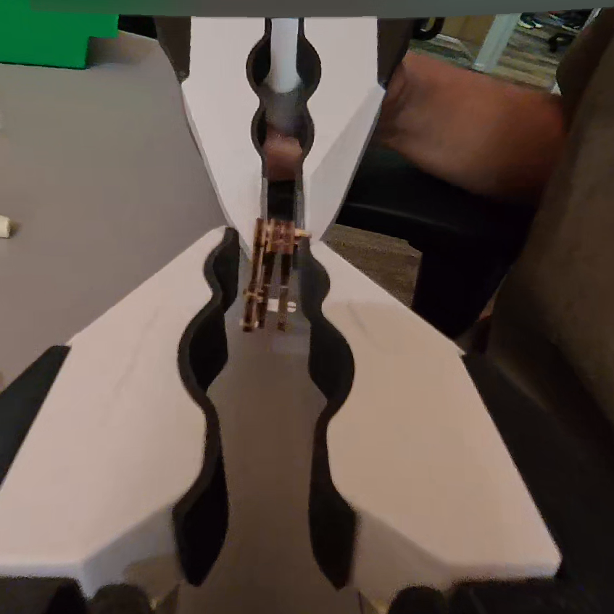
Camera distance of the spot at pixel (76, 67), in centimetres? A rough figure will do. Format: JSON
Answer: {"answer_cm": 41}
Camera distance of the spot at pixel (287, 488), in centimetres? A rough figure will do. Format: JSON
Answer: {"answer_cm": 21}
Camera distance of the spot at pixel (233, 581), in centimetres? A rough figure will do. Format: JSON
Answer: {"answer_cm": 18}
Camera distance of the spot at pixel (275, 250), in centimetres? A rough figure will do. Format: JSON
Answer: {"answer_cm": 15}
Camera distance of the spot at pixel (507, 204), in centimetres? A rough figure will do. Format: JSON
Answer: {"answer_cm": 37}
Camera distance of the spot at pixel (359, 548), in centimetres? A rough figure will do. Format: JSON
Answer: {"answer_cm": 7}
